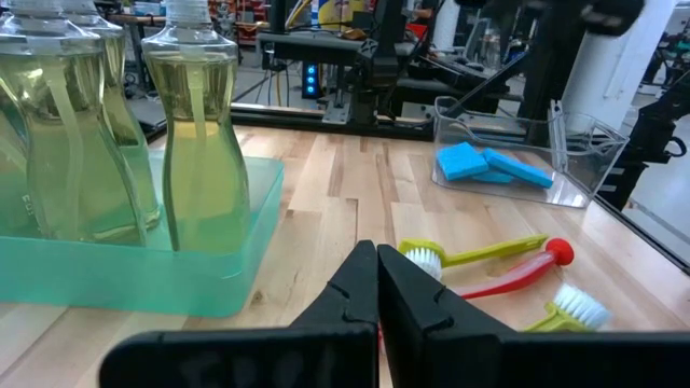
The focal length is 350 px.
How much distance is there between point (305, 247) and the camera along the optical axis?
40.4 centimetres

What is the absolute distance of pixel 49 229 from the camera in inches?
11.02

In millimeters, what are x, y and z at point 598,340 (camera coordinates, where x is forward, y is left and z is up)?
(36, -26, -15)

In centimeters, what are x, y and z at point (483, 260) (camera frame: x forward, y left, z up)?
(39.3, -15.3, -7.1)

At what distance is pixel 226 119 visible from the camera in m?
0.280

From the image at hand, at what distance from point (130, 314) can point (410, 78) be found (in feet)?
2.843

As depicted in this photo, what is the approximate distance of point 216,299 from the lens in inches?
11.33

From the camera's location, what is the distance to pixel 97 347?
26.9 cm

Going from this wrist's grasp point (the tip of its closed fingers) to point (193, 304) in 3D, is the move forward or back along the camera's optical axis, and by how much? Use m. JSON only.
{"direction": "forward", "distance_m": 0.181}

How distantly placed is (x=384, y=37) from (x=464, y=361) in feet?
2.137

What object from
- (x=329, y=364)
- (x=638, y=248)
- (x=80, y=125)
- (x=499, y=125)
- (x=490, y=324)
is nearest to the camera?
(x=329, y=364)

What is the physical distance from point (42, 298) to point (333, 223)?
0.293m

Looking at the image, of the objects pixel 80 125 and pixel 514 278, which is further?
pixel 514 278

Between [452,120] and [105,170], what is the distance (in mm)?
457

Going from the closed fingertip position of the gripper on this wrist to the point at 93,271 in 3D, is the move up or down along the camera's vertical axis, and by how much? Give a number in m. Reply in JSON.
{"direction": "down", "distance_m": 0.040}

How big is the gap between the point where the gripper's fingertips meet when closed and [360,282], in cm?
3.4

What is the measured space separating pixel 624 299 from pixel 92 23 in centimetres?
56.7

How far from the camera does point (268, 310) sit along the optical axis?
0.318 metres

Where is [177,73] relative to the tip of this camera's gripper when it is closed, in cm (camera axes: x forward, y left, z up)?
(13.2, 12.9, 10.5)

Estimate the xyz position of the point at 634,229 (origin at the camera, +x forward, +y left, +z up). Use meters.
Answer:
(0.490, -0.406, -0.045)

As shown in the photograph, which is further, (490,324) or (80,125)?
(80,125)

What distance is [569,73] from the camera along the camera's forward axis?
2.111 feet

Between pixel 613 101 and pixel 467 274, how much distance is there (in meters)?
3.248

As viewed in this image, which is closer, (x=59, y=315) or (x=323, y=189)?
(x=59, y=315)

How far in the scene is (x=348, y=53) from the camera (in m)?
0.980

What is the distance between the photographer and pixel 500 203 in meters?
0.528

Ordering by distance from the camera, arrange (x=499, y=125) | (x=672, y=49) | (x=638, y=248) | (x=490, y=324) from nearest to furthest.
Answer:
(x=490, y=324) < (x=638, y=248) < (x=499, y=125) < (x=672, y=49)
